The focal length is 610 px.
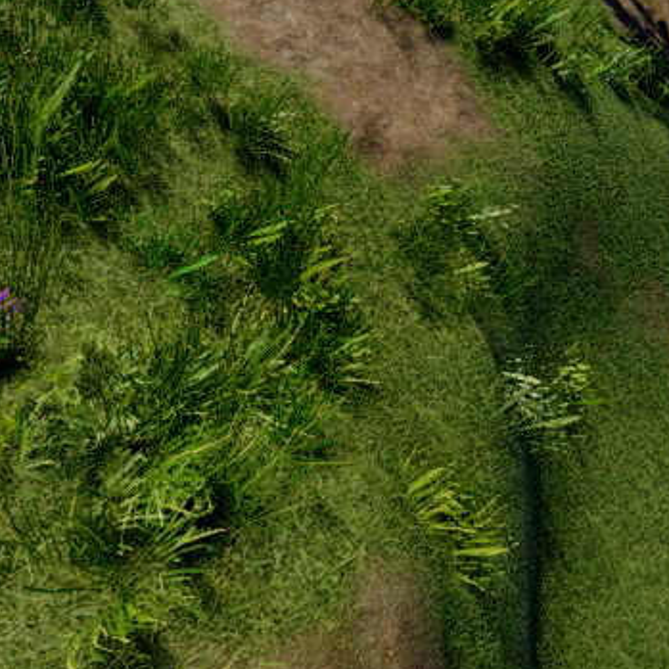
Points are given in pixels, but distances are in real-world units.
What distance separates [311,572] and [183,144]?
297cm

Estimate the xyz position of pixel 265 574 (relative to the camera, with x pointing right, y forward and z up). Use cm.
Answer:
(-36, 316, -116)

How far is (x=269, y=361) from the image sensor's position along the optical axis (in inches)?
134

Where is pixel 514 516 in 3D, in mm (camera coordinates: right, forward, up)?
(1299, 4966, -1319)

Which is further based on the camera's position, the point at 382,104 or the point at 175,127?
the point at 382,104

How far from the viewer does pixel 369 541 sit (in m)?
3.55

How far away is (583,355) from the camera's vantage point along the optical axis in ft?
22.8

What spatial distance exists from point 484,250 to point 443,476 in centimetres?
234

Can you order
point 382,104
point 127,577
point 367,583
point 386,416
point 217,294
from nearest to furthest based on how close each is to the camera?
point 127,577 → point 367,583 → point 217,294 → point 386,416 → point 382,104

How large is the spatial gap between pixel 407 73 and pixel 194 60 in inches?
95.6

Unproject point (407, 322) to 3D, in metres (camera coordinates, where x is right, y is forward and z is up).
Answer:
(0.52, 4.80, 0.11)

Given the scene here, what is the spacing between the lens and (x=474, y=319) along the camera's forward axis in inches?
202

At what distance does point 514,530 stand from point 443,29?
4836 millimetres

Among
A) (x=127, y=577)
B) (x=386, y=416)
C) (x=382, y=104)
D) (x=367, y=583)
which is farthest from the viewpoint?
(x=382, y=104)

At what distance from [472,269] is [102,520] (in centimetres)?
349

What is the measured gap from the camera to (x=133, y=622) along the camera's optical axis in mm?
2840

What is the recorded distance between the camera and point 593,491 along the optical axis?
661 cm

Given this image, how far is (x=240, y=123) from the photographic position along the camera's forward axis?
174 inches

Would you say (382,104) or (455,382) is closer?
(455,382)

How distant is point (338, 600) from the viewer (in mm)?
3291

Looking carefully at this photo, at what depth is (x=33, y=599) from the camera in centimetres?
277

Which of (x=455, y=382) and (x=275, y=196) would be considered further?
(x=455, y=382)

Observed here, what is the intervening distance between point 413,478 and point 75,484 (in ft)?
7.08
